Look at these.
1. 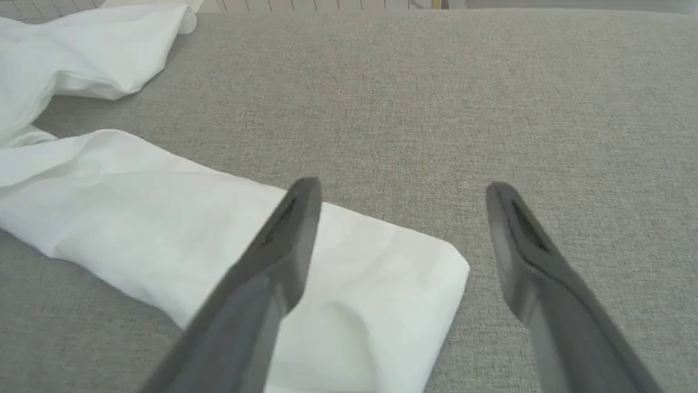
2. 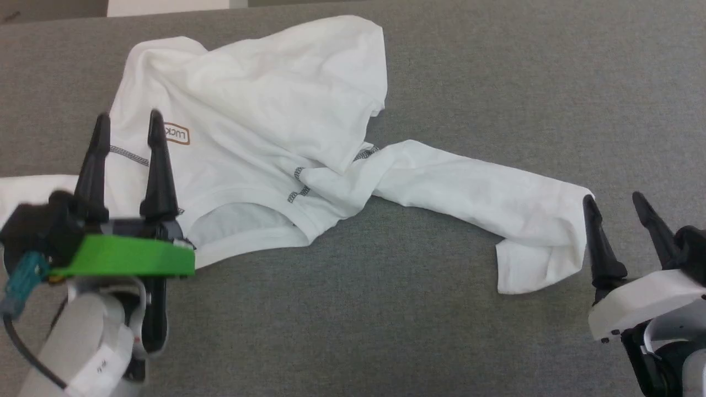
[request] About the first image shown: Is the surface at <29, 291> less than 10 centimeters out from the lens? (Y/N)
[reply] N.
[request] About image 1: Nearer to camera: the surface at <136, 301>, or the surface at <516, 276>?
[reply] The surface at <516, 276>.
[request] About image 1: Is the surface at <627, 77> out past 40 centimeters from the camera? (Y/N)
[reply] N.
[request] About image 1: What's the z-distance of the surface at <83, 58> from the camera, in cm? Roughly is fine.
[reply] 29 centimeters.
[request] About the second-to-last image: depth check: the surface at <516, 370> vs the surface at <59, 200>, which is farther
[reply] The surface at <59, 200>.
